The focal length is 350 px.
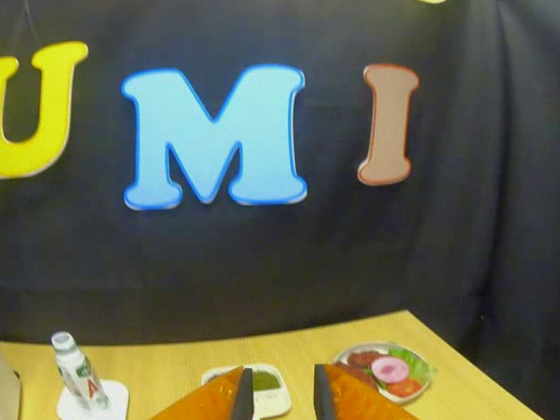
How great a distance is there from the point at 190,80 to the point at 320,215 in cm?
39.2

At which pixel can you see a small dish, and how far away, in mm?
(271, 388), 576 mm

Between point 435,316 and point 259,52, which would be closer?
point 259,52

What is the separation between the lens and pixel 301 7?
0.572 meters

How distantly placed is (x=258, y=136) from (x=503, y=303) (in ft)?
2.446

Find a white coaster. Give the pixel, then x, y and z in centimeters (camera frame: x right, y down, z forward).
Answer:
(108,406), at (-30.1, 38.5, 45.4)

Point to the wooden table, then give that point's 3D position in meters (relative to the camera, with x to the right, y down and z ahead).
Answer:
(152, 375), at (-0.254, 0.368, 0.578)

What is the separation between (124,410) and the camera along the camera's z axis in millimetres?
456

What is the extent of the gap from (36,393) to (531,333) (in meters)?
1.088

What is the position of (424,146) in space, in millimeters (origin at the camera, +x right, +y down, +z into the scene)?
(324, -167, 733)

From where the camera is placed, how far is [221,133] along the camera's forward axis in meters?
0.601

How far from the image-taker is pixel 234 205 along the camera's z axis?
64.6cm

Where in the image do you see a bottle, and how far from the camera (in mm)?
(72,365), 408 mm

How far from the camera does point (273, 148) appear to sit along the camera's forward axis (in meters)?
0.637

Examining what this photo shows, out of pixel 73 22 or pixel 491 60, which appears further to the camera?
pixel 491 60

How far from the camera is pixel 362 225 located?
743 millimetres

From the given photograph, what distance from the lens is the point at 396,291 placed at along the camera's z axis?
0.834 meters

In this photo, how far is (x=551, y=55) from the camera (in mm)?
559

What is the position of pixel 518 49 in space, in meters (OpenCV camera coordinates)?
(0.592, -0.475, 0.628)

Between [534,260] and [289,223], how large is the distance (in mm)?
586

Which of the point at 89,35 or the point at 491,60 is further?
the point at 491,60
